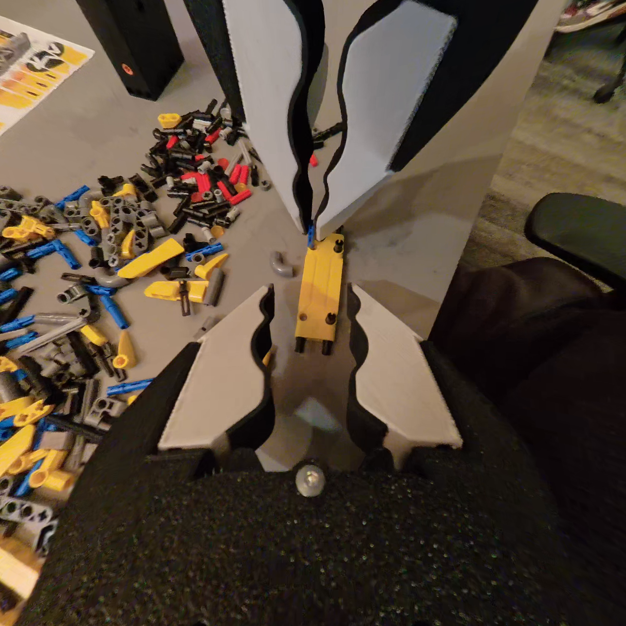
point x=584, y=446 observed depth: 0.125 m
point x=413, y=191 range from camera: 0.197 m
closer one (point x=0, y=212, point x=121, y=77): point x=0, y=212
